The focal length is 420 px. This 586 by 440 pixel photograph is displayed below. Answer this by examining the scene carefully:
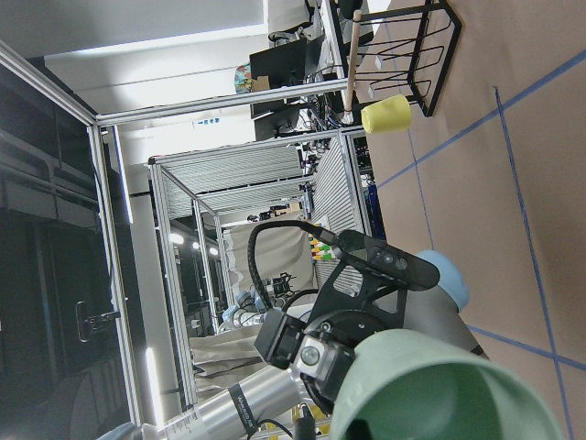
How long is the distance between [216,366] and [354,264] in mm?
1756

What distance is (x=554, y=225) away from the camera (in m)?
0.611

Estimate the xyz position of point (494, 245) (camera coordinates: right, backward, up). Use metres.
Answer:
(0.372, -0.785, -0.049)

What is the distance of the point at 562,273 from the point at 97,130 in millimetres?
1394

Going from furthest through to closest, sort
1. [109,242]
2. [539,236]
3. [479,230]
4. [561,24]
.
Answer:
[109,242] → [479,230] → [539,236] → [561,24]

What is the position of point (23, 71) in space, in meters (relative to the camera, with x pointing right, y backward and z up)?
(-0.681, -1.060, 0.371)

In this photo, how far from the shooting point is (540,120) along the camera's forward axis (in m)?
0.598

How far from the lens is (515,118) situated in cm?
65.3

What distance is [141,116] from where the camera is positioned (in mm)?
1443

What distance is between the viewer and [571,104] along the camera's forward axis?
534 mm

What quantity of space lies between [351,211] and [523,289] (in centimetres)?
149.9

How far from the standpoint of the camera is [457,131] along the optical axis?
842 mm

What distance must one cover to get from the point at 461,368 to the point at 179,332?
1.869 meters

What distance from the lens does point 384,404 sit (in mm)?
243

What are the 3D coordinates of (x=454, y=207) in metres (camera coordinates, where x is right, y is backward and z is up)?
(0.348, -0.920, 0.024)

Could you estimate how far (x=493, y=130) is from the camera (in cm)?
71.8

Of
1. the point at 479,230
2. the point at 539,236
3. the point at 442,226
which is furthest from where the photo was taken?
the point at 442,226

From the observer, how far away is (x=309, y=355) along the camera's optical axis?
226mm

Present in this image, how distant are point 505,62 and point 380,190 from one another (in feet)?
2.674

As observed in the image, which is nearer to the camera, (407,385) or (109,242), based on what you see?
(407,385)

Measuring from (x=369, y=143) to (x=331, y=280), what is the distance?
120.7cm

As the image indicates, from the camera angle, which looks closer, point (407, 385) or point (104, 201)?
point (407, 385)

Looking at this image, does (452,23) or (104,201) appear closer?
(452,23)
